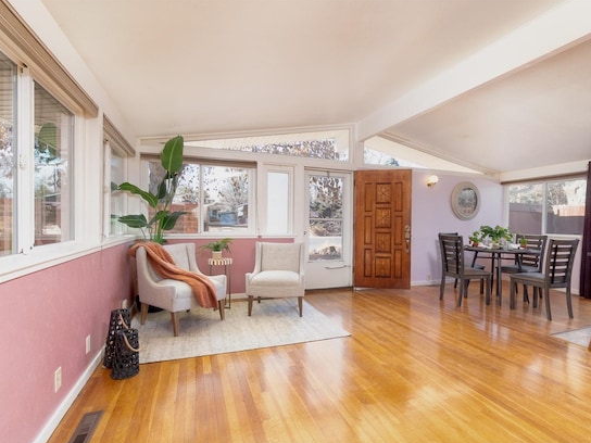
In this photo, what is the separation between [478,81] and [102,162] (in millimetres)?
3449

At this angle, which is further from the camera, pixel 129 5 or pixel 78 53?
pixel 78 53

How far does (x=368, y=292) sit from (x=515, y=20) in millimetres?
3724

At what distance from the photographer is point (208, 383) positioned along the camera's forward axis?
209 cm

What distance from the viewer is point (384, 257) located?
15.9 feet

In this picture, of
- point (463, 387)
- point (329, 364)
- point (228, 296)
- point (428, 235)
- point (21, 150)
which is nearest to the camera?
point (21, 150)

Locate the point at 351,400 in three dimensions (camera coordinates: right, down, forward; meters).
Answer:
(0.36, 1.12, 1.85)

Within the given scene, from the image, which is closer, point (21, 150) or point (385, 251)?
point (21, 150)

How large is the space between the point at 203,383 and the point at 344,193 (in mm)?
3697

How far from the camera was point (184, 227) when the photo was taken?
432 cm

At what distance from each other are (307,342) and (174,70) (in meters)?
2.60

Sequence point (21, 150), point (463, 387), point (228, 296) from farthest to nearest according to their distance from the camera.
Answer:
point (228, 296), point (463, 387), point (21, 150)

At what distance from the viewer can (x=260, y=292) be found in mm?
3481

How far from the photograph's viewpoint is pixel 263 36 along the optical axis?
7.20 feet

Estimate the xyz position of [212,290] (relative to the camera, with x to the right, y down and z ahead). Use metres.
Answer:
(-0.83, 0.70, 3.07)

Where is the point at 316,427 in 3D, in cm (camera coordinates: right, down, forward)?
(12, 112, 161)

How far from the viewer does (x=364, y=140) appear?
492 centimetres

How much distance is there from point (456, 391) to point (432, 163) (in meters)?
4.60

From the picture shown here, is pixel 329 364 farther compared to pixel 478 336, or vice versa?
pixel 478 336

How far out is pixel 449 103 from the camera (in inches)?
134

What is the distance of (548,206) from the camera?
510 cm

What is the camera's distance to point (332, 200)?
5.01m

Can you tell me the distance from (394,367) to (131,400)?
181cm
